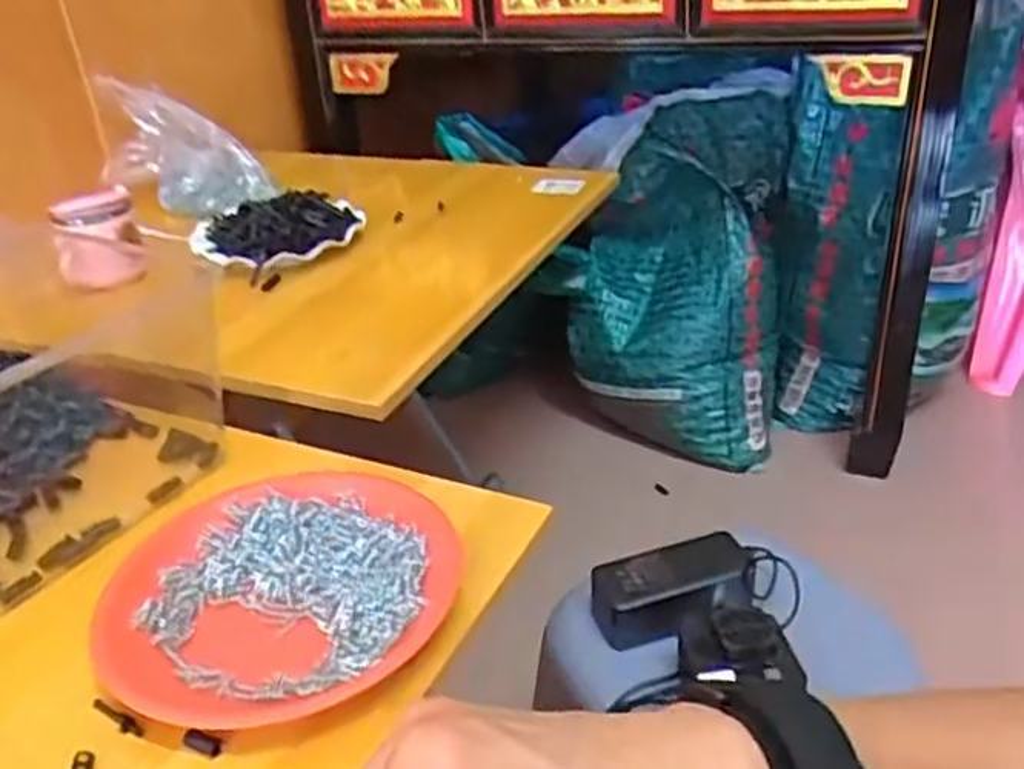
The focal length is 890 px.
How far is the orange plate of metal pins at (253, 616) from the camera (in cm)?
50.2
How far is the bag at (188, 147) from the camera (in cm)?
108.5
